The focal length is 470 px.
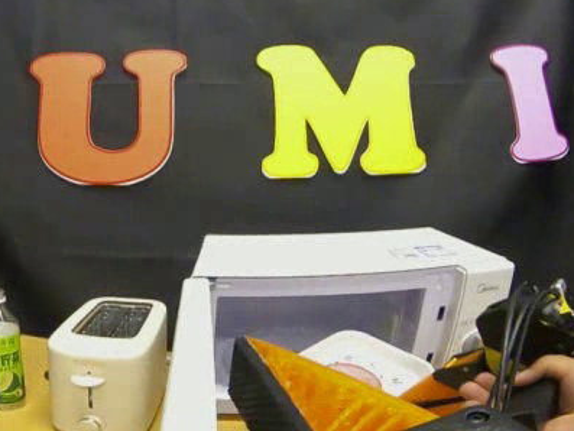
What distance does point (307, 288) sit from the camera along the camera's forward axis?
501 millimetres

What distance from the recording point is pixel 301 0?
852 mm

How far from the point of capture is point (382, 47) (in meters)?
0.881

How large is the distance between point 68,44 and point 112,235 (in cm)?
42.8

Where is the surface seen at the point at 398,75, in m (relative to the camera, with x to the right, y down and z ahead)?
(0.241, -0.302, 0.890)

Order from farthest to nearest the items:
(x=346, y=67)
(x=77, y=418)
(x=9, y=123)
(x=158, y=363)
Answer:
(x=346, y=67) → (x=9, y=123) → (x=158, y=363) → (x=77, y=418)

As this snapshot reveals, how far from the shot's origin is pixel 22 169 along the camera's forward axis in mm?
737

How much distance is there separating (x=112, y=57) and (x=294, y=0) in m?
0.393

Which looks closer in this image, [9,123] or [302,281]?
[302,281]

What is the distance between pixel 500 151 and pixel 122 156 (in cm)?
77.5

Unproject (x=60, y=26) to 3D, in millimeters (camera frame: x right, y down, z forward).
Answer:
(-420, -415, 741)

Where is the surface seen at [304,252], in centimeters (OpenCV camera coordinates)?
(2.5, 5.6, 62.2)

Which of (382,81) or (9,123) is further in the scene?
(382,81)

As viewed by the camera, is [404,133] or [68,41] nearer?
[68,41]

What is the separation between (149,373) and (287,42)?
2.324ft

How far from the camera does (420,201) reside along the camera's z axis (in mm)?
905

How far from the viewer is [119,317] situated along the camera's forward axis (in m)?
0.549

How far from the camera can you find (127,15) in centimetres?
77.4

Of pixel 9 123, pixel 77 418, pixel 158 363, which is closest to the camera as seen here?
pixel 77 418

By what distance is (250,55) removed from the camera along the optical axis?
33.02 inches

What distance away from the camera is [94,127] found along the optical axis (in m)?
0.772

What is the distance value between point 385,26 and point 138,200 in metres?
0.637

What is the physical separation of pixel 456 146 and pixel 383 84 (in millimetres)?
205
